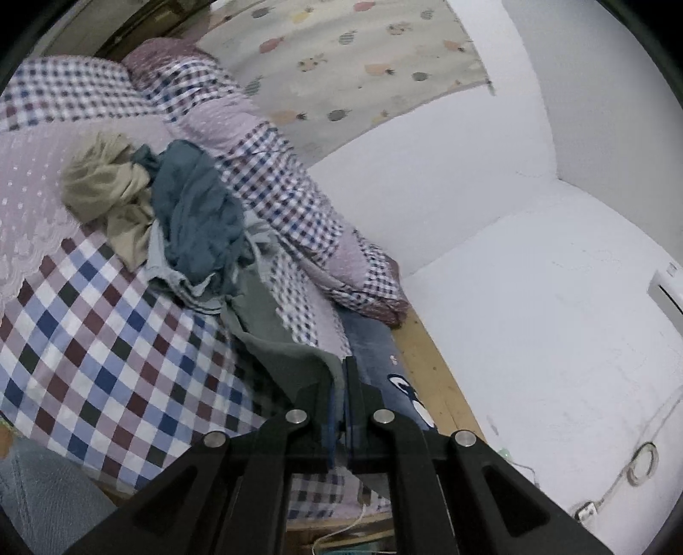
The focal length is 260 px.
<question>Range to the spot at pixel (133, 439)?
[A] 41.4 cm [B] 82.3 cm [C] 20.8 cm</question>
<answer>C</answer>
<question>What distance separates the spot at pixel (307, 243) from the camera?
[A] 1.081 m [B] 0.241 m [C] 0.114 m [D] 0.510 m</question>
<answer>A</answer>
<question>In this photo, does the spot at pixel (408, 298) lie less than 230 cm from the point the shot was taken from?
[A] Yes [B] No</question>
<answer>A</answer>
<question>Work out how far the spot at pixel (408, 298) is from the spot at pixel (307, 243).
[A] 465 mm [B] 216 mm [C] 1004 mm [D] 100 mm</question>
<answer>C</answer>
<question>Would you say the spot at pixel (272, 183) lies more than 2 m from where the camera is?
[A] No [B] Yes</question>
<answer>A</answer>
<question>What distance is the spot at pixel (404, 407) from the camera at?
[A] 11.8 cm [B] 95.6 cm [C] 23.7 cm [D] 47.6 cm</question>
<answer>B</answer>
